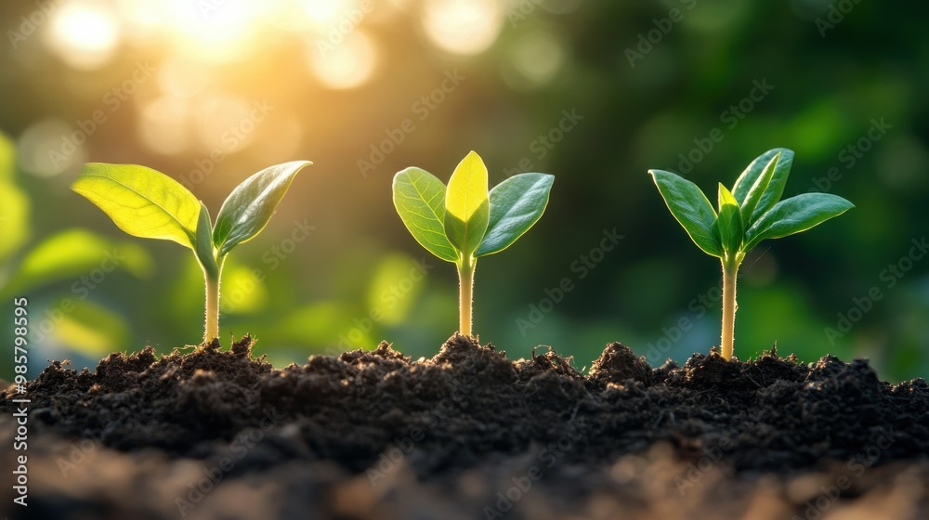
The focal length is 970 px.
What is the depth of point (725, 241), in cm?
21.1
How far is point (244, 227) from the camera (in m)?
0.204
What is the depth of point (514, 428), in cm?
16.8
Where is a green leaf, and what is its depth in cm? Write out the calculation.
Location: (141, 201)
Edge pixels: (80, 173), (196, 226)
Size in the image = sqrt((196 - 80)^2 + (226 - 173)^2) = 128 px
True size: about 2.7 cm
Depth = focal length * true size / size in the image = 970 * 2.7 / 128 = 20.5 cm
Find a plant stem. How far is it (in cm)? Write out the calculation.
Location: (728, 305)
Edge pixels: (726, 358), (730, 258)
Size in the image = sqrt((730 - 726)^2 + (358 - 258)^2) = 100 px
True size: about 2.2 cm
Depth = focal length * true size / size in the image = 970 * 2.2 / 100 = 21.3 cm
